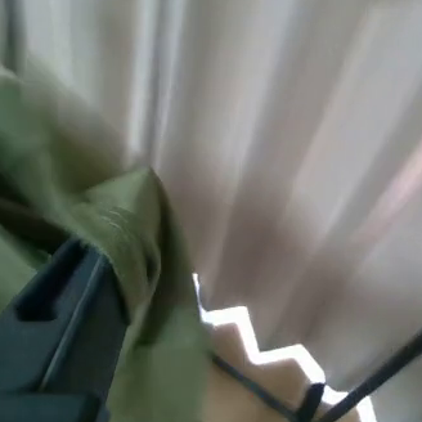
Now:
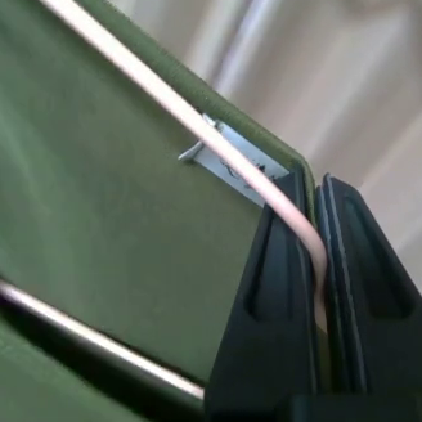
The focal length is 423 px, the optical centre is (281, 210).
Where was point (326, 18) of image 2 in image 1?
out of view
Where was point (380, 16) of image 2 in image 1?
out of view
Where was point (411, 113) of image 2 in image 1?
[346, 7]
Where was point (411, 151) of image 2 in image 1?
[357, 48]
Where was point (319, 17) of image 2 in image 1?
out of view
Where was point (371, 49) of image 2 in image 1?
out of view
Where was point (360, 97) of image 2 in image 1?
[294, 4]
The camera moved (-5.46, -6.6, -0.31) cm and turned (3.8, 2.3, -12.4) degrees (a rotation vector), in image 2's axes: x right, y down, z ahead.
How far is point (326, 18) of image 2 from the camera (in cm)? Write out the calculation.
Same point in image 1: out of view, so can't triangulate
Estimated depth ≈ 49.7 cm
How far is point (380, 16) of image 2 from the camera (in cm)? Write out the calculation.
Same point in image 1: out of view, so can't triangulate
Estimated depth ≈ 46.6 cm
